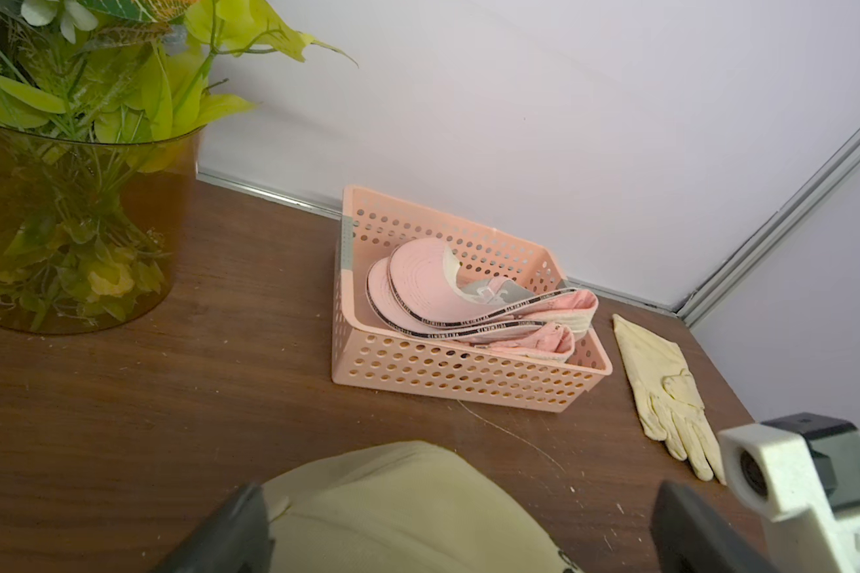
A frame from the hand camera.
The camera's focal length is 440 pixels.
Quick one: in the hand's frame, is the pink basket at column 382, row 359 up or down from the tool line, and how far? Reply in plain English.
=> The up/down offset of the pink basket at column 382, row 359 from the tool axis, in the end effector's frame, is 17.1 centimetres down.
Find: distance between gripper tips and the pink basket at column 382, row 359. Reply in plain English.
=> The distance from the fingertips to the pink basket at column 382, row 359 is 30.2 centimetres.
